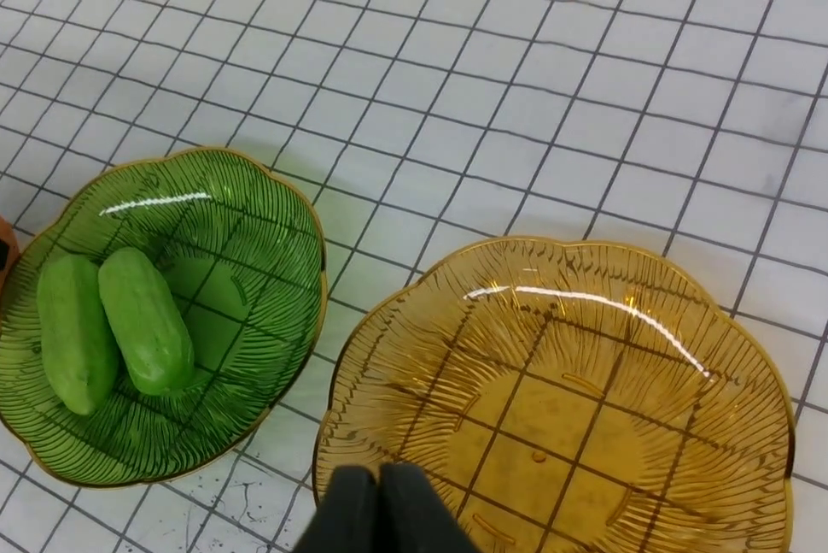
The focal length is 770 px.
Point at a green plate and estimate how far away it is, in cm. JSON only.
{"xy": [195, 206], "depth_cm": 57.8}
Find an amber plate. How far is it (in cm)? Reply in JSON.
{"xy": [552, 374], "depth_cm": 46.3}
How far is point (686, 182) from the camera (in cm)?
49.2
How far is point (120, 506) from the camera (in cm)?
50.9
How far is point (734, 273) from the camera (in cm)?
46.0
